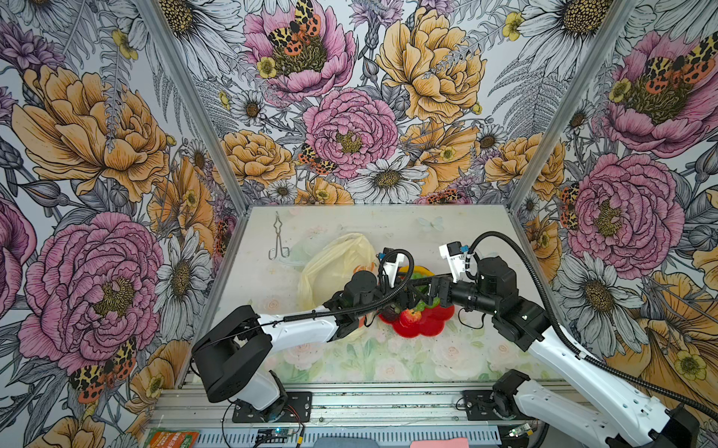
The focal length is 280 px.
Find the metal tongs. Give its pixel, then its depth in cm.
(277, 224), 117.9 cm
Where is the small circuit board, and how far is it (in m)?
(267, 435), 0.736 m
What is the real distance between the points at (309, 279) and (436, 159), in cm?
65.6
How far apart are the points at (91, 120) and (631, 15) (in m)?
1.284
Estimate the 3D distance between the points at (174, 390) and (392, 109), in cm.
109.1
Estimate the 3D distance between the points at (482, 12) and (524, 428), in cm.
109.1
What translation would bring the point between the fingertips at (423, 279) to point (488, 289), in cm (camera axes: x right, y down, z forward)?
9.3, -1.3, -19.0
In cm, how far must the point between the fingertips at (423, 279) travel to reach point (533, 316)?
27.8
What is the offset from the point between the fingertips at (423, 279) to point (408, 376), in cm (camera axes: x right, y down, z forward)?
-3.0, 28.3, 5.4
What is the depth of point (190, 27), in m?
0.769
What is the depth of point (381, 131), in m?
1.010
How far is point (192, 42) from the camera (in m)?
0.798
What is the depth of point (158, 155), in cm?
77.1
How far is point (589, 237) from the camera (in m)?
0.862
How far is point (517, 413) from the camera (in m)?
0.651
